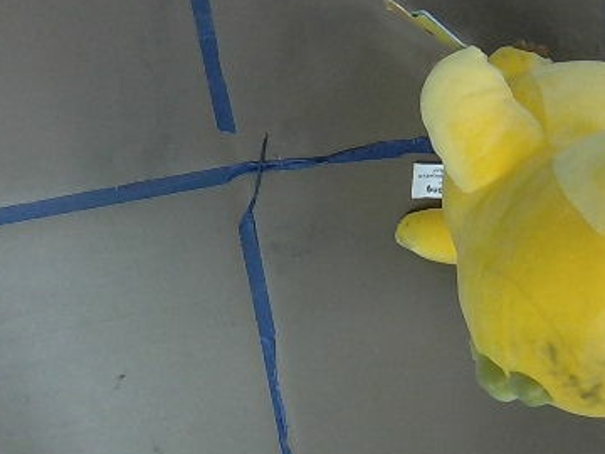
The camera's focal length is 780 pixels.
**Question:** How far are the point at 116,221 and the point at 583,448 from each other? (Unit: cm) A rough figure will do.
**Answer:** I'd say 33cm.

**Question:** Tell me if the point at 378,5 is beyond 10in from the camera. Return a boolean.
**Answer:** True

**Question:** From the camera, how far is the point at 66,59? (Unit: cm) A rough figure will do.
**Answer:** It's roughly 45cm from the lens.

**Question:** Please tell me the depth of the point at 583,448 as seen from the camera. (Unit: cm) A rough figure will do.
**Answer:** Somewhere near 49cm.

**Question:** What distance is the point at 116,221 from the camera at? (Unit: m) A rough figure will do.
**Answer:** Somewhere near 0.46m.

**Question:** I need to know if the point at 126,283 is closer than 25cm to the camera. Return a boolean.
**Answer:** False

